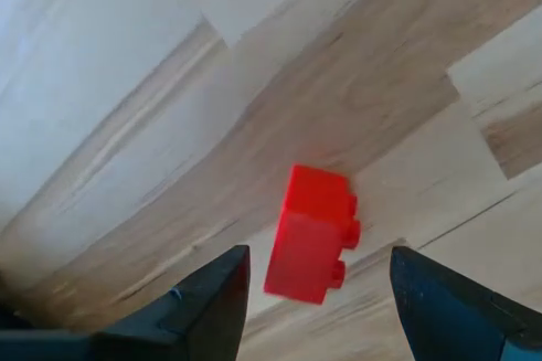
**my fingertips and the small red block at pixel (311,234), less than 1.1 inches apart?**
yes

